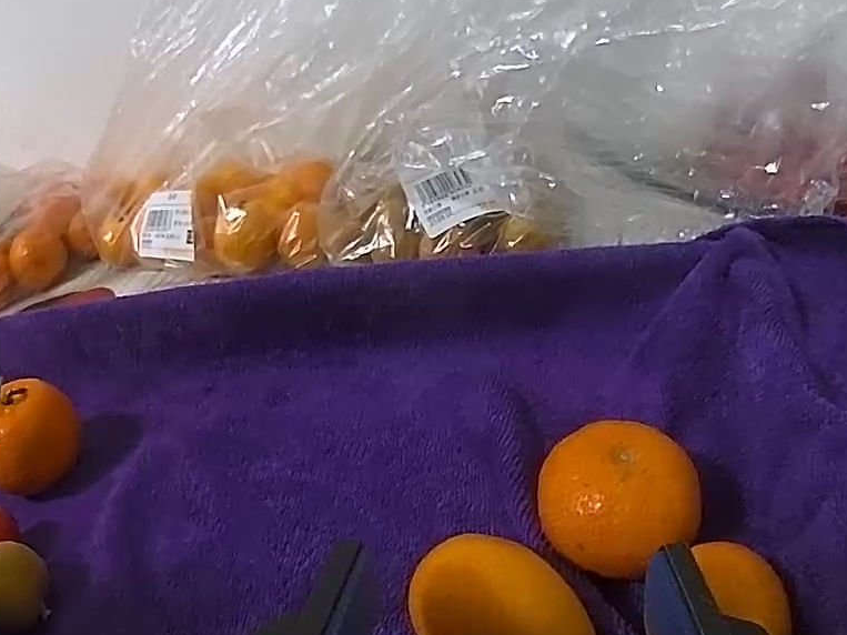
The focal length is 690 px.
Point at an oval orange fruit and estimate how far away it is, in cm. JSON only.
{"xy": [502, 610], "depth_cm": 13.2}
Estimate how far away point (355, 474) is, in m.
0.20
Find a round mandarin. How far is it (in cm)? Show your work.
Pixel: (618, 496)
Edge pixels: (548, 542), (685, 453)
Apparent span = sqrt((685 - 548)^2 + (542 - 453)^2) = 163 px
Real span: about 3.8 cm
Depth = focal length * real span / apparent span = 690 * 3.8 / 163 = 16.1 cm
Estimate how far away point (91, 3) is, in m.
0.33
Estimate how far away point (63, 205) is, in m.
0.36
